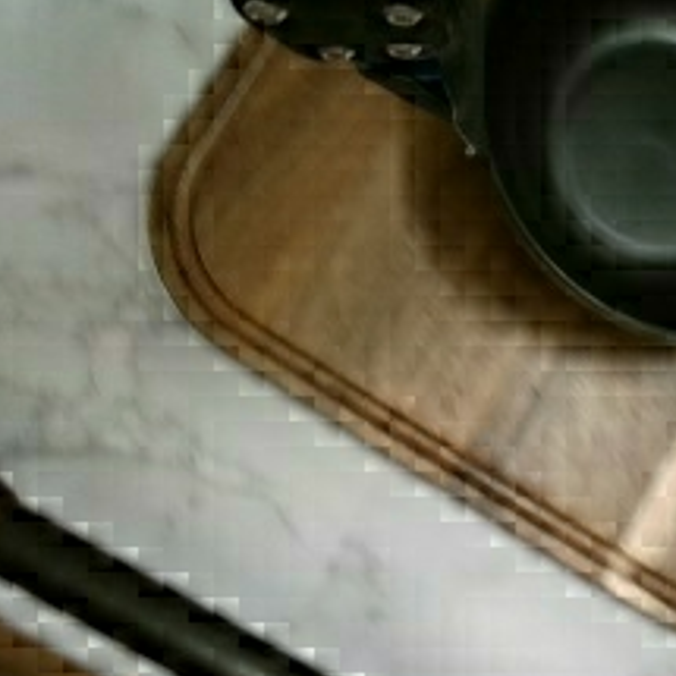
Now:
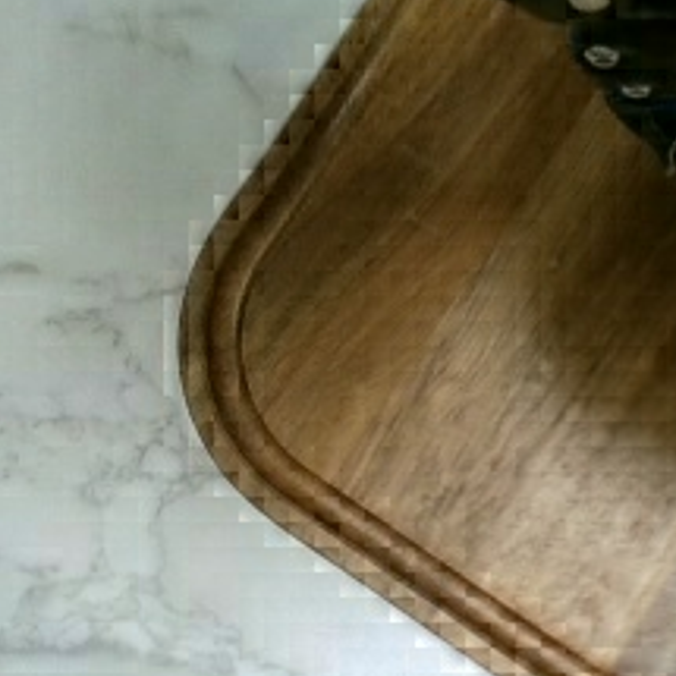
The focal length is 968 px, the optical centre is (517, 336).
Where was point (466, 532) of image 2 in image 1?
[363, 358]
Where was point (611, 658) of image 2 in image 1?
[464, 440]
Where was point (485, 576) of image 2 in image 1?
[377, 388]
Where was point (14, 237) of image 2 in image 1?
[12, 148]
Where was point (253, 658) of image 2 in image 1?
[208, 454]
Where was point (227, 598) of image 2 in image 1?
[187, 410]
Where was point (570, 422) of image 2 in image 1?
[429, 279]
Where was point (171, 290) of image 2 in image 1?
[135, 189]
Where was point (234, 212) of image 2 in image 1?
[184, 137]
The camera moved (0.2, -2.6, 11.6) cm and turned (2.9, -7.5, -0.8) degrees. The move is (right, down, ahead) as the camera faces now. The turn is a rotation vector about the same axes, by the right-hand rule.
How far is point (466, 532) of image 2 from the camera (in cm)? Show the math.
Same point in image 1: (363, 358)
Lens distortion: small
Corrected for the turn = (363, 358) rotated by (-2.9, 7.5, 0.8) degrees = (490, 405)
Disparity in y = 405 - 532 = -127 px
Pixels from centre = 405 - 336 = 69 px
Depth = (focal length × move down - pixels from centre × move ahead) / disparity = (968 × (-2.6) - 69 × 11.6) / (-127) = (-2516.8 - 800.4) / (-127) = -3317.2 / (-127) = 26.1 cm
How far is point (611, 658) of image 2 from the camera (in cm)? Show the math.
Same point in image 1: (464, 440)
Lens distortion: small
Corrected for the turn = (464, 440) rotated by (-2.9, 7.5, 0.8) degrees = (589, 490)
Disparity in y = 490 - 658 = -168 px
Pixels from centre = 490 - 336 = 154 px
Depth = (focal length × move down - pixels from centre × move ahead) / disparity = (968 × (-2.6) - 154 × 11.6) / (-168) = (-2516.8 - 1786.4) / (-168) = -4303.2 / (-168) = 25.6 cm
